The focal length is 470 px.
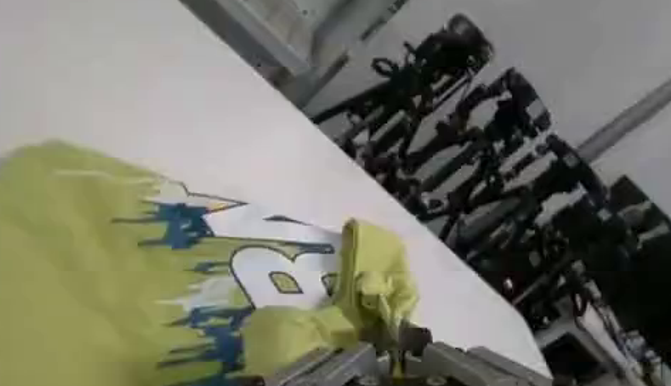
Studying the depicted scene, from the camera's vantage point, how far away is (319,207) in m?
0.459

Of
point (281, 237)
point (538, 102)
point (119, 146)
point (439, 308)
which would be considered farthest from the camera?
point (538, 102)

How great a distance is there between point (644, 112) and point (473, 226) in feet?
2.854

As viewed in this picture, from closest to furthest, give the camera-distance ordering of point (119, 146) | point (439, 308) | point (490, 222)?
point (119, 146), point (439, 308), point (490, 222)

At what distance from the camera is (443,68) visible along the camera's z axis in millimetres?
1146

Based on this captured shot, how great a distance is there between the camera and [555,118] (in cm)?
177.4

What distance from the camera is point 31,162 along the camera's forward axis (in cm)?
23.5

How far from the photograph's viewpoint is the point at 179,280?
0.854 ft

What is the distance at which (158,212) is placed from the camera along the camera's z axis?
0.925 ft

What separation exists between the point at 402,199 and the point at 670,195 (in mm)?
1448

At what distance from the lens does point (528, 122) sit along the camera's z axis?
1.284 meters

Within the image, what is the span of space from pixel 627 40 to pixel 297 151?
1.634 m

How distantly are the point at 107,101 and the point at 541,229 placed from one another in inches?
53.04

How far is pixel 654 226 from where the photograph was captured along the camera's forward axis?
1603 millimetres

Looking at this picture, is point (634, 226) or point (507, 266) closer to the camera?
point (507, 266)

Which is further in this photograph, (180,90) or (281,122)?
(281,122)

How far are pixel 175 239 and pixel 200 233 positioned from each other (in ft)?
0.074

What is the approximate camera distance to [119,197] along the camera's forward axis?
0.265 meters

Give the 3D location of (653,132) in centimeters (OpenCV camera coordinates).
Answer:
(127.6, -24.3, 180.3)

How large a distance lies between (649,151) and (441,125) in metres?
1.195

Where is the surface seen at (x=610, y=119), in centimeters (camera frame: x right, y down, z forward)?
(108.3, -28.8, 178.4)

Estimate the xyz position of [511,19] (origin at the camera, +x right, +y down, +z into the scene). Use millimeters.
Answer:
(596, -586, 1576)

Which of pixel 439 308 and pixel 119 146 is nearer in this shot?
pixel 119 146
